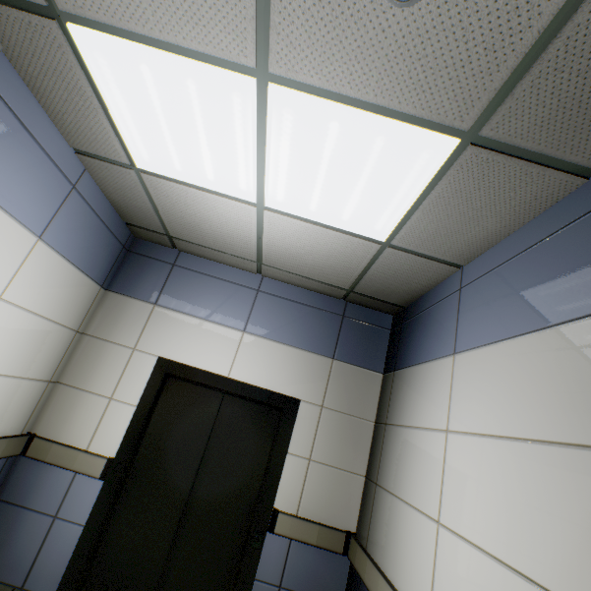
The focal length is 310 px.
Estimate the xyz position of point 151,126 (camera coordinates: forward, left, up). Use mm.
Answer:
(1928, 889, 1046)

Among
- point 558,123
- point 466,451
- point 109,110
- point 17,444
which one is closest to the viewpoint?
point 558,123

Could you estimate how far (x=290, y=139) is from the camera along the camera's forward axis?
174 cm

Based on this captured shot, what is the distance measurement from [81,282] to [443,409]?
10.6 feet

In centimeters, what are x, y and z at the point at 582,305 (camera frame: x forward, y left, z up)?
(134, -120, -4)

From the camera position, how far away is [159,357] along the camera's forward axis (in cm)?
314

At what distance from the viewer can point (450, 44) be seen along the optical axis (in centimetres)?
116

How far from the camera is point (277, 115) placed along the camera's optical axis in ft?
5.33

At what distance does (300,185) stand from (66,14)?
1388 millimetres

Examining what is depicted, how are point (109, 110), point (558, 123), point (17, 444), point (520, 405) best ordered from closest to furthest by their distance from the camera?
point (558, 123) → point (520, 405) → point (109, 110) → point (17, 444)

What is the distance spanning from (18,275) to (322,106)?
7.78 ft

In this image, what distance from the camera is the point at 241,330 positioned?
3363mm

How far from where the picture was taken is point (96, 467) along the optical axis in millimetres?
2748

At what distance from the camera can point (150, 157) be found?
2.21m

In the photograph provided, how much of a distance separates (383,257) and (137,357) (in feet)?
8.40

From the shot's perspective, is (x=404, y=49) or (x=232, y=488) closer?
(x=404, y=49)

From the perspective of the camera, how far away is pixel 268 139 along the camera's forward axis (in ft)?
5.84

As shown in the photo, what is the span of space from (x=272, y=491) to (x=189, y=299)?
6.76 feet

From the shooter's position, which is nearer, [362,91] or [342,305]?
[362,91]

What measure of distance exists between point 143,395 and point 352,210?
2.56m

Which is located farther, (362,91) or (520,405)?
(520,405)

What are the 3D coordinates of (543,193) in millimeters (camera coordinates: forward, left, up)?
(1632, -1262, 522)

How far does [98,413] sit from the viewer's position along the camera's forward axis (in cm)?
294
